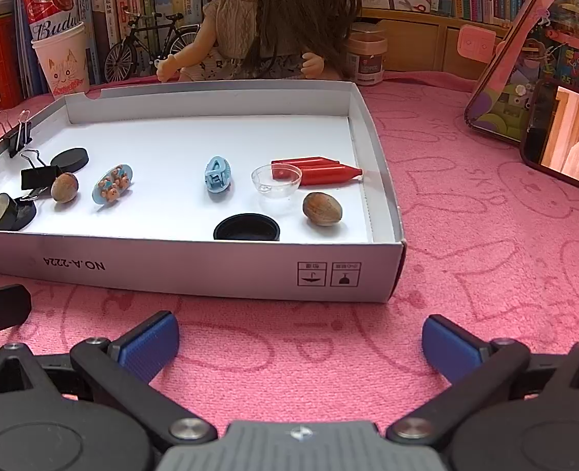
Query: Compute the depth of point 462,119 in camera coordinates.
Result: ~14 inches
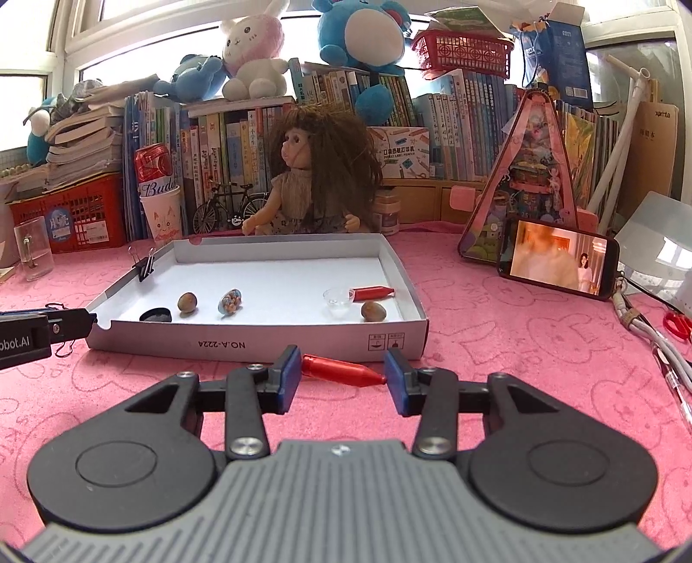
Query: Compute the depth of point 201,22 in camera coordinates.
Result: ~22 inches
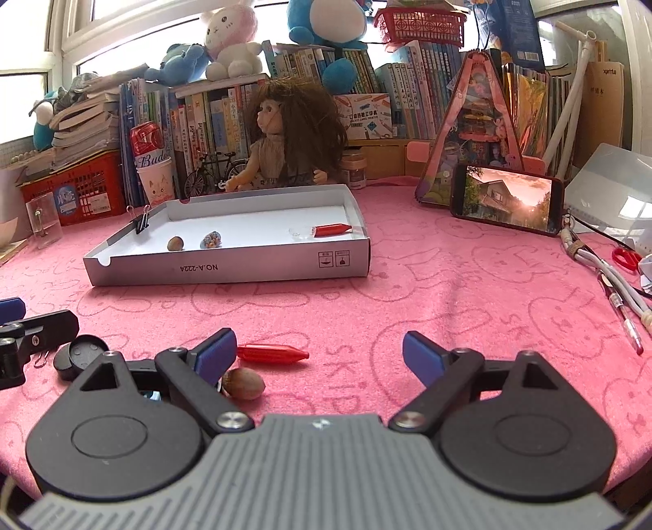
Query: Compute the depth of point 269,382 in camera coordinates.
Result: ~6 inches
